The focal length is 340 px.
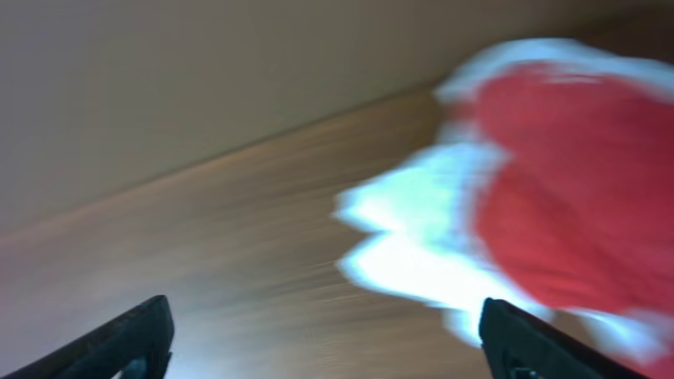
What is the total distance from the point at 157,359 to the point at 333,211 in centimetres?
32.0

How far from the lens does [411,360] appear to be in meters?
0.295

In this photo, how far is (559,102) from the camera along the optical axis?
344 millimetres

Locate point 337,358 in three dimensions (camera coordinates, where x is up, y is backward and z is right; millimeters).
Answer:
(-157, -314, 3)

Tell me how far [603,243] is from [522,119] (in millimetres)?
140

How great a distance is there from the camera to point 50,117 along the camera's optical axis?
16.51 inches

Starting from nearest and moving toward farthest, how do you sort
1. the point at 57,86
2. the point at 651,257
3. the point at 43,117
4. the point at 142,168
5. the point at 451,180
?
the point at 651,257 < the point at 451,180 < the point at 57,86 < the point at 43,117 < the point at 142,168

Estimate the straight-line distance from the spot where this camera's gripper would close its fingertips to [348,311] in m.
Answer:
0.255

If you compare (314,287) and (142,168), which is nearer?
(314,287)

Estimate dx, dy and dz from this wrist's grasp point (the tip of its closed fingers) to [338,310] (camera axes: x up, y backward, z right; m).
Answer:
(-0.085, -0.243, 0.005)

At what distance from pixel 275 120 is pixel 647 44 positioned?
0.460 m

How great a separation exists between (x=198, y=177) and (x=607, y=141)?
49.5 centimetres

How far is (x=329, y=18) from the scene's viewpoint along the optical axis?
1.211 ft

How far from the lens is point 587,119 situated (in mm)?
329

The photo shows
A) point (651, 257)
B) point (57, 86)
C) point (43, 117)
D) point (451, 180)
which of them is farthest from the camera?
point (43, 117)

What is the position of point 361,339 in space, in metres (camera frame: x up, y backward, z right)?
(-0.140, -0.317, 0.026)

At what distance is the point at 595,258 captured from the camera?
283 millimetres

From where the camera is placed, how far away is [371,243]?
1.200 ft

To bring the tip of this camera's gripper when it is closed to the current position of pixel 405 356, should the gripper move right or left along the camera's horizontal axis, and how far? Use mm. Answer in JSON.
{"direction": "right", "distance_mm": 64}

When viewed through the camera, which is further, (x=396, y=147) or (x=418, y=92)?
(x=418, y=92)

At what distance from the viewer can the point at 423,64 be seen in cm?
44.1

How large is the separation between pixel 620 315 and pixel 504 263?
87mm

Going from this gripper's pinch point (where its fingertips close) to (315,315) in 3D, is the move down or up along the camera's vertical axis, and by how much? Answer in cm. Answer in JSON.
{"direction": "down", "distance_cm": 9.2}

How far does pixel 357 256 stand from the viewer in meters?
0.362

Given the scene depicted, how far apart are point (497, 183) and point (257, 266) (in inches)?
10.71

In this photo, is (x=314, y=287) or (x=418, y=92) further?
(x=418, y=92)

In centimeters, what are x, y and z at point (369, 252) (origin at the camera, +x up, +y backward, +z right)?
(-6.7, -36.0, 3.7)
